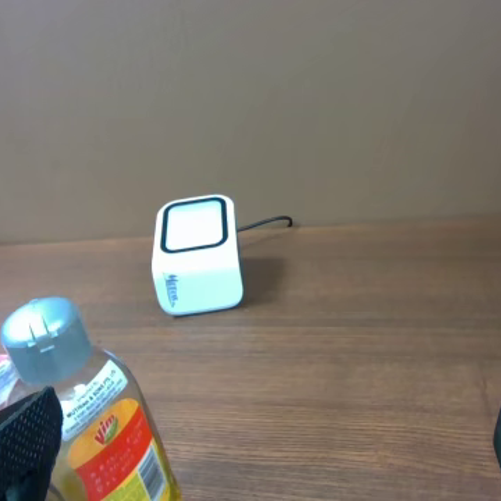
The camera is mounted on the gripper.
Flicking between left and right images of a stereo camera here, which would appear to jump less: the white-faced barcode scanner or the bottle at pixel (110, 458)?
the white-faced barcode scanner
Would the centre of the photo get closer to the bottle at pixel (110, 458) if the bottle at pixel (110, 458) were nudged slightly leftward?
no
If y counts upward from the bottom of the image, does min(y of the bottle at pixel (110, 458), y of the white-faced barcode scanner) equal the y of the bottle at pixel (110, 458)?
yes
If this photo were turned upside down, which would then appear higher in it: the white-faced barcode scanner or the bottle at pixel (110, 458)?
the bottle
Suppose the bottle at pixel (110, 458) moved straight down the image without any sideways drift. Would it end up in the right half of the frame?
no
